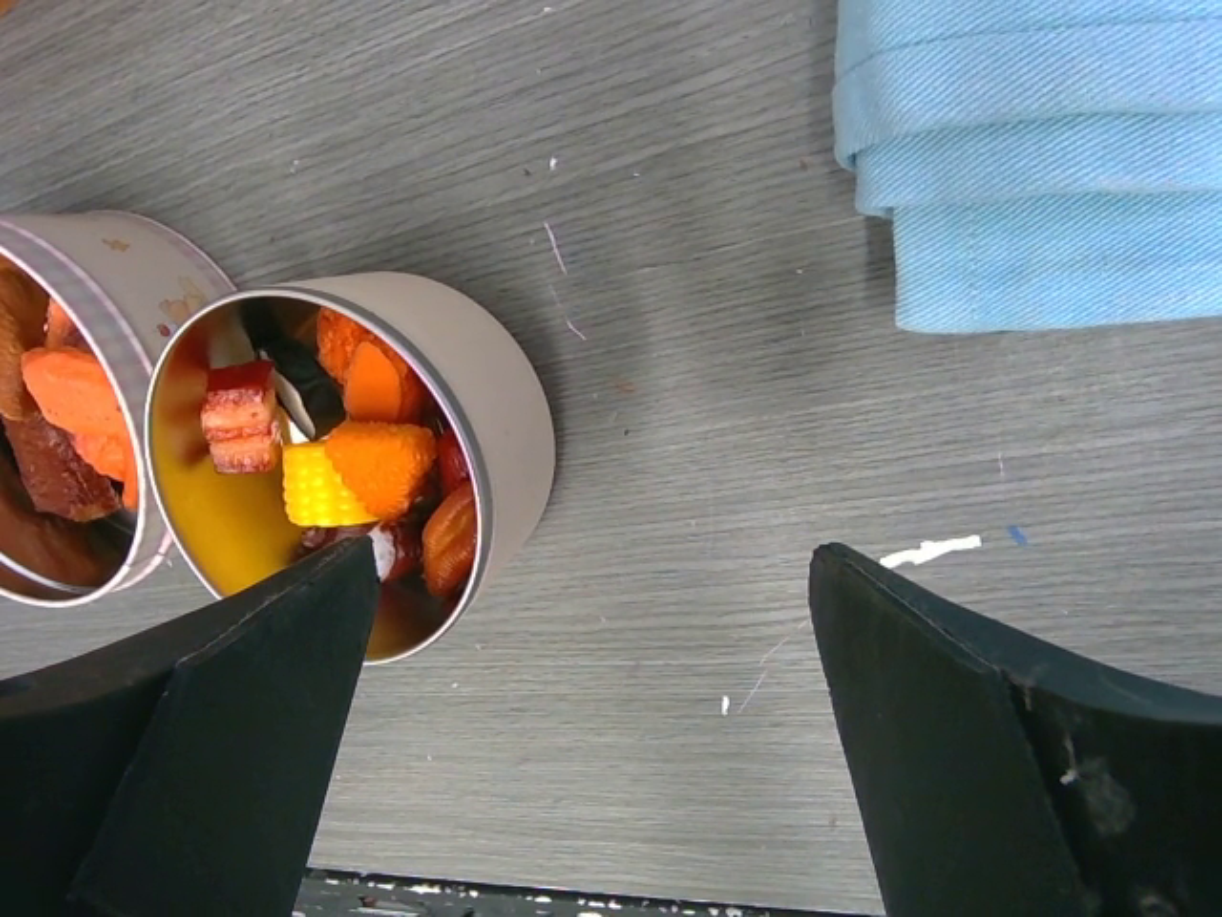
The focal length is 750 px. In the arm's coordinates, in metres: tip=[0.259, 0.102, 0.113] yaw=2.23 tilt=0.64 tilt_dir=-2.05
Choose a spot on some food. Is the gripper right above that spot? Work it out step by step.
Food: at (354, 469)
Where the gripper would land: (689, 434)
Gap right in the image ~ -0.097 m
Gap up in the image ~ -0.007 m
Image right, in the arm's axes = (cos(yaw), sin(yaw)) = (cos(2.23), sin(2.23)) = (-0.612, 0.790)
Image up, in the arm's axes = (-sin(yaw), cos(yaw)) = (-0.790, -0.612)
Move = gap right * image right + gap up * image up = -0.097 * (-0.612, 0.790) + (-0.007) * (-0.790, -0.612) = (0.065, -0.072) m
New position = tip + move = (0.259, 0.102) + (0.065, -0.072) = (0.324, 0.030) m
Distance to move = sqrt(0.065**2 + (-0.072)**2) = 0.097 m
Lined up (within 0.02 m)? 0.097 >= 0.02, so no
